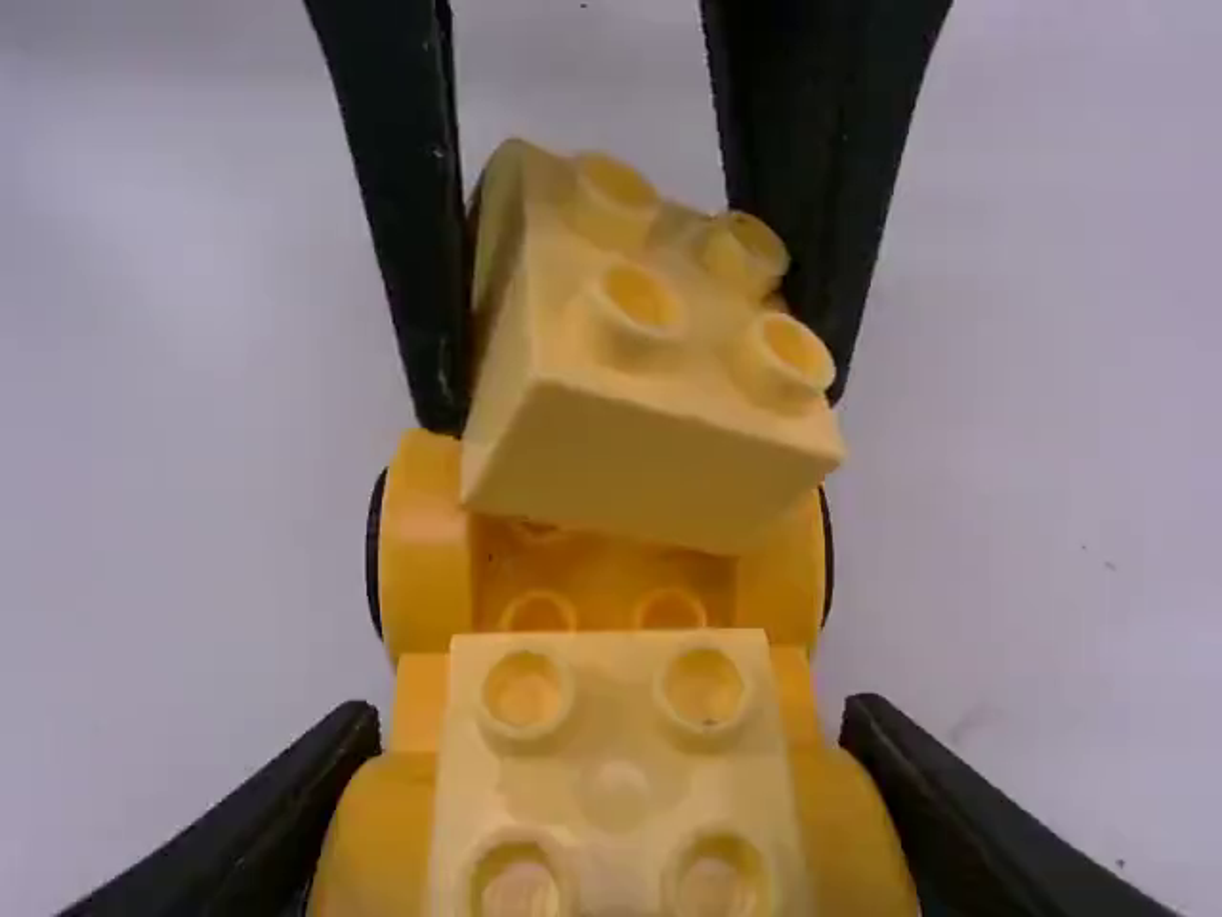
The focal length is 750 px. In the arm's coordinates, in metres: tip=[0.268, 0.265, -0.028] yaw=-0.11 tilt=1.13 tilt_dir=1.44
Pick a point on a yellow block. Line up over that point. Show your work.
Yellow block: at (650, 465)
Going straight down, the gripper lands at: (618, 741)
Error right in the picture ≈ 0.002 m
Error up in the picture ≈ 0.011 m
Picture right, in the arm's axes = (cos(yaw), sin(yaw)) = (cos(-0.11), sin(-0.11)) = (0.994, -0.110)
Picture up, in the arm's axes = (-sin(yaw), cos(yaw)) = (0.110, 0.994)
Move = error right · picture right + error up · picture up = 0.002 · (0.994, -0.110) + 0.011 · (0.110, 0.994) = (0.003, 0.011) m
Goal = tip + move = (0.268, 0.265) + (0.003, 0.011) = (0.271, 0.276) m
Length of the move = √(0.003² + 0.011²) = 0.011 m
Lined up to begin with (within 0.02 m)? 0.011 < 0.02, so yes
